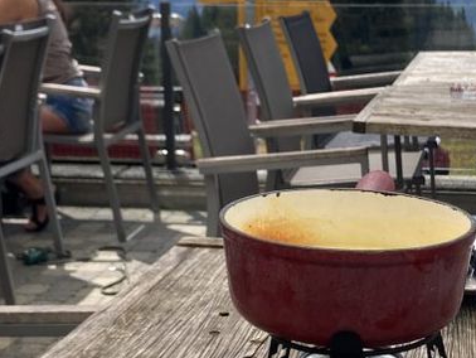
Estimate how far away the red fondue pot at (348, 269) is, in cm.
97.1
